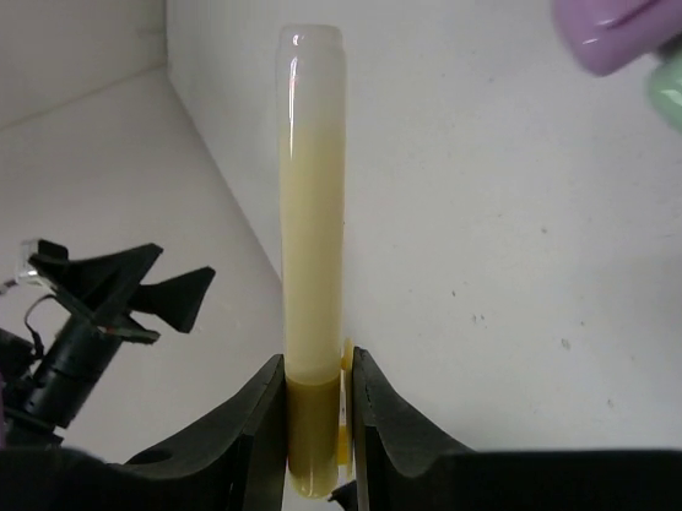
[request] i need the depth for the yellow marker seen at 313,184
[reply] 100 millimetres
